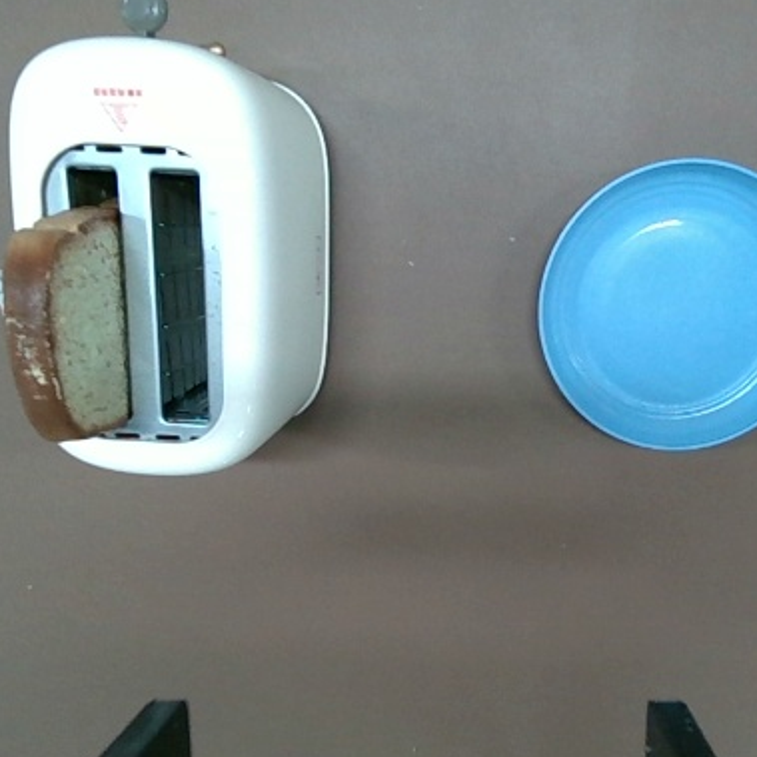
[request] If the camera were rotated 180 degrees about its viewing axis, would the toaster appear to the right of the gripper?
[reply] yes
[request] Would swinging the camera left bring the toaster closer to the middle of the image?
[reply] yes
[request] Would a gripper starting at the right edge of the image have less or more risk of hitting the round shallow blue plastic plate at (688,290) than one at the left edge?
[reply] more
